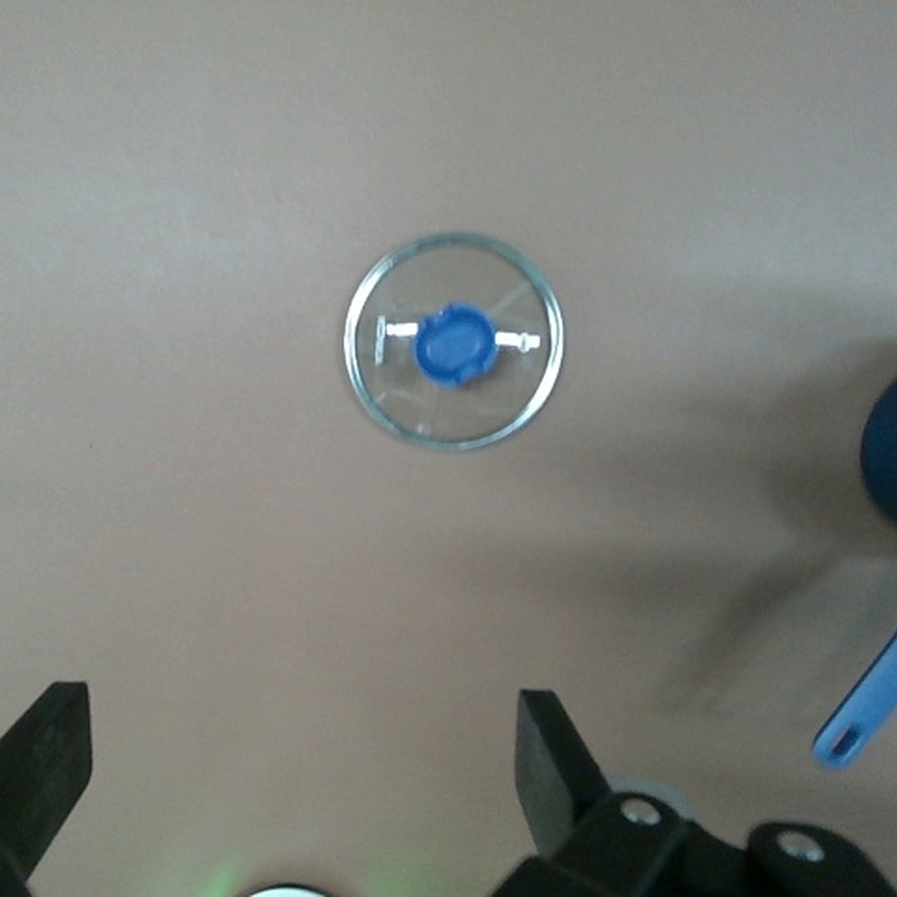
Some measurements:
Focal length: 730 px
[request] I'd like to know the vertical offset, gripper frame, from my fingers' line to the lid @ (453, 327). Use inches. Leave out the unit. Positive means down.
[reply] -4.9
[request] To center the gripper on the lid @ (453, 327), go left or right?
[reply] right
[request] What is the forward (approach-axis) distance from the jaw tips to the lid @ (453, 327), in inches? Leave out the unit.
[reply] 15.0
